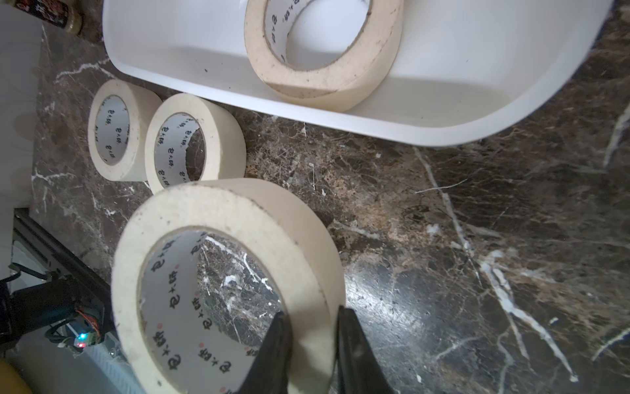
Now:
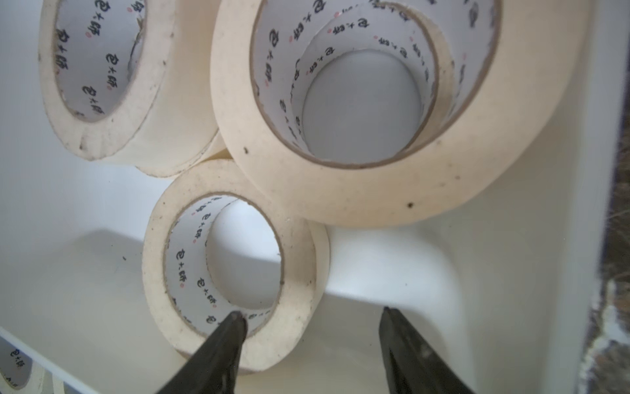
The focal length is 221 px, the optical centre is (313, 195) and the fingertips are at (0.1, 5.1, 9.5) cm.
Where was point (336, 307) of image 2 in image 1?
[398, 87]
